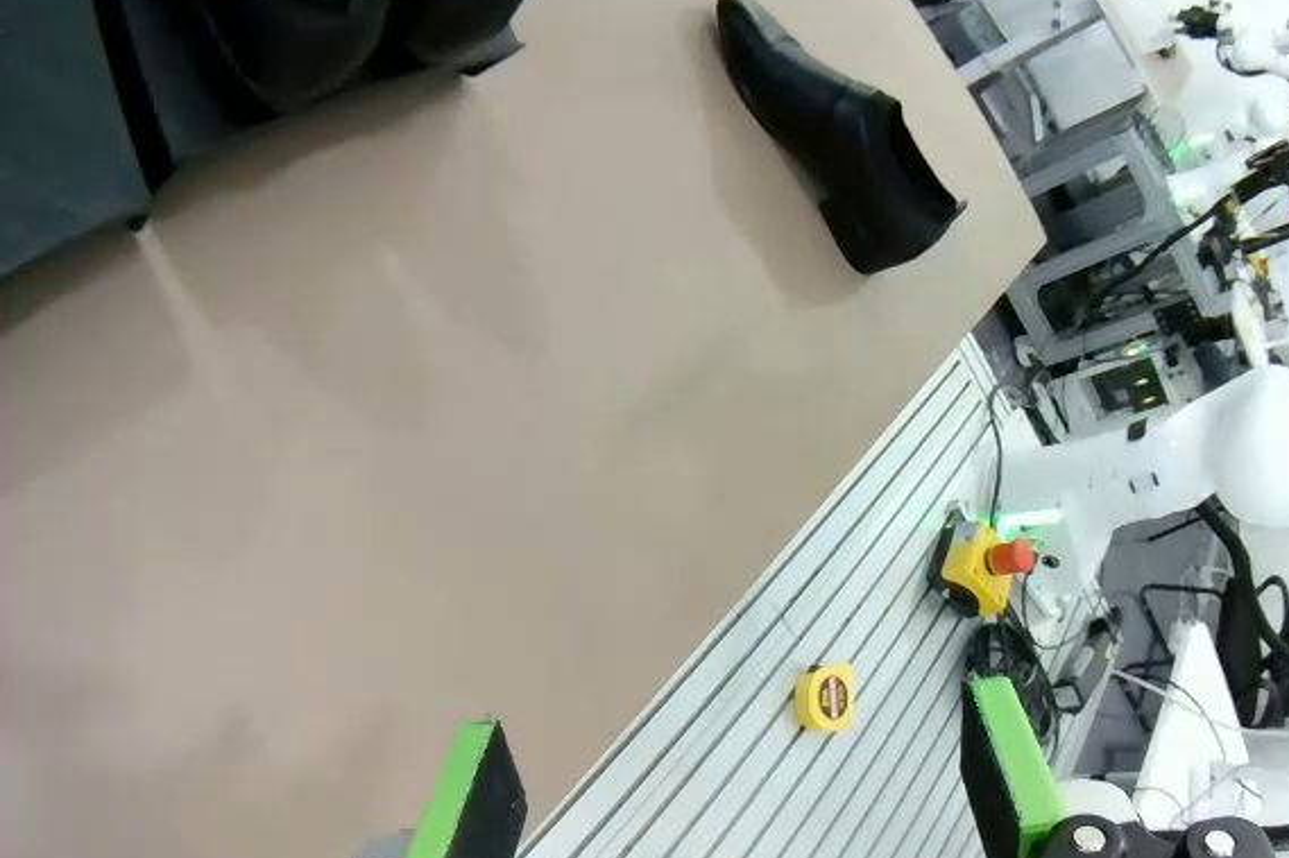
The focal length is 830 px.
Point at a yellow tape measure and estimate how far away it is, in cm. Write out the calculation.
Location: (827, 696)
Edges: (824, 666), (824, 732)
Span in the image = 732 − 666 = 66 px
Actual span ≈ 5.8 cm
Distance = focal length × actual span / span in the image = 830 × 5.8 / 66 = 72.9 cm
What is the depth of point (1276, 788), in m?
1.05
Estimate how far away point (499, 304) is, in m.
0.44
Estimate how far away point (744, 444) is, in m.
0.55
